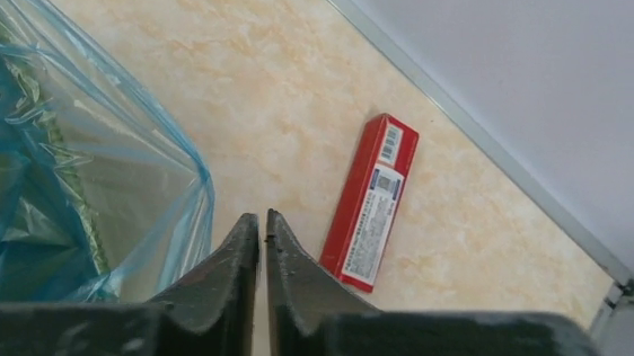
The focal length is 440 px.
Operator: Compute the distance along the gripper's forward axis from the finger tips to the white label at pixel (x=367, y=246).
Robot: Roughly 0.137 m ahead of the tips.
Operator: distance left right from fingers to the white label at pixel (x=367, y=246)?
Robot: 0.097 m right to line up with the white label at pixel (x=367, y=246).
